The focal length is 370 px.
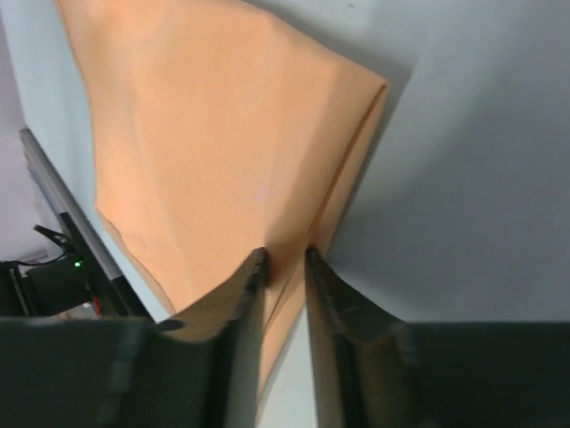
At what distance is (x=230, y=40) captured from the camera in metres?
0.15

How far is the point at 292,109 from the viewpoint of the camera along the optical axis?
0.439 ft

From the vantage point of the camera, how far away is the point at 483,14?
86 millimetres

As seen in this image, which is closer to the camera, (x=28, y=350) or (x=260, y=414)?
(x=28, y=350)

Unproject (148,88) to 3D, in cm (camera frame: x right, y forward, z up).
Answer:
(-8.0, 21.5, 7.3)

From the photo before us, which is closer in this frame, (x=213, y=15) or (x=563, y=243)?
(x=563, y=243)

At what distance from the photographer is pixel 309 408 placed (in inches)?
7.45

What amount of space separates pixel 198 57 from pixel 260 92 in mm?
47

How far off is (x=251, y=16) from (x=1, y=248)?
0.79 m

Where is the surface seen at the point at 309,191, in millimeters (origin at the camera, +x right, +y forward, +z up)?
(9, 137, 9)

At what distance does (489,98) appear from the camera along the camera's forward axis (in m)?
0.09

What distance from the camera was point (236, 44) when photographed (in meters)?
0.15

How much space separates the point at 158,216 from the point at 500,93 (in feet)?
0.74

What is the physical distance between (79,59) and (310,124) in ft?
0.82

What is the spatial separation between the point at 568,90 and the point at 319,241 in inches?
3.56

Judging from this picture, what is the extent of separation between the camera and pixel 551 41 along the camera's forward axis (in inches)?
3.08

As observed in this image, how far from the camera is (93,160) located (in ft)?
1.09

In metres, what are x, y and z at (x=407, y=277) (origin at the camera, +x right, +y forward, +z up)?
(0.041, 0.122, -0.021)

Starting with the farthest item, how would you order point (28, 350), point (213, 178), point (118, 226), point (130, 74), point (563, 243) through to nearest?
point (118, 226) → point (130, 74) → point (213, 178) → point (563, 243) → point (28, 350)

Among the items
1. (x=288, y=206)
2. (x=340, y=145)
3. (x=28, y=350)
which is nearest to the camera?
(x=28, y=350)

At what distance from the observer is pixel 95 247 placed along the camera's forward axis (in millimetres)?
440

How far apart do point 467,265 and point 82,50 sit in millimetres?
299

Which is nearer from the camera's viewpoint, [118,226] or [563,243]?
[563,243]
